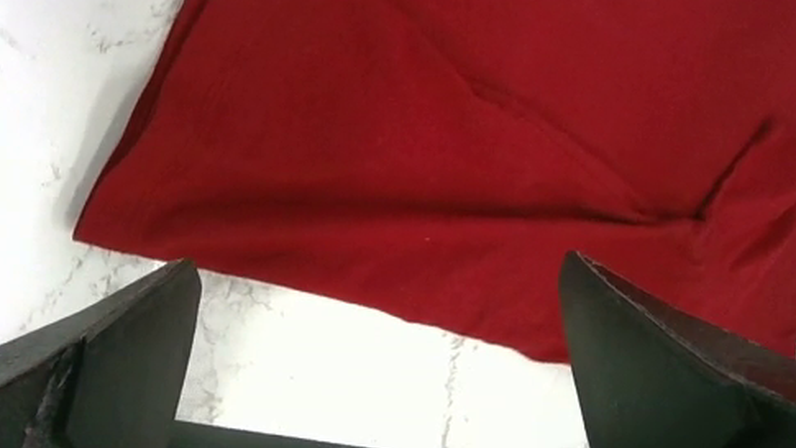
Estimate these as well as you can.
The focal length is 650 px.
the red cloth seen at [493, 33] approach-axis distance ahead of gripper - 0.20 m
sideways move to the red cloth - 0.06 m to the right
